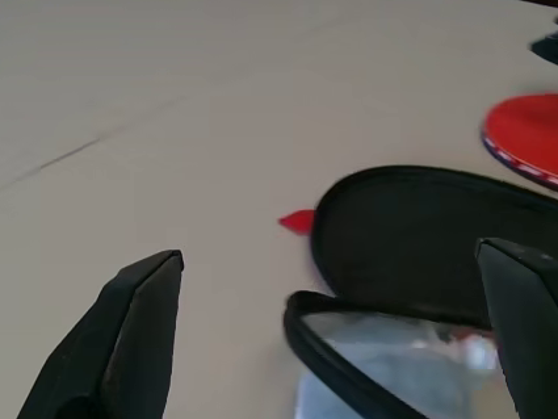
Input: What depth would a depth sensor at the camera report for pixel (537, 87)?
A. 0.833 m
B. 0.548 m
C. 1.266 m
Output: B
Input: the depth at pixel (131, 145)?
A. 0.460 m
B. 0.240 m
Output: A
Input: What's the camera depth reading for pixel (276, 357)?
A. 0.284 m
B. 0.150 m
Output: A
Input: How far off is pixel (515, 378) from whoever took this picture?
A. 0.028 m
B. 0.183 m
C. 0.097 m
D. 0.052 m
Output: C
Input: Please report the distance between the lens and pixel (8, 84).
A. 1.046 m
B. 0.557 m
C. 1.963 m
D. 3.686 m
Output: B
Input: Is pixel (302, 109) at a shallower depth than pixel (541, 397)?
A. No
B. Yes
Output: A
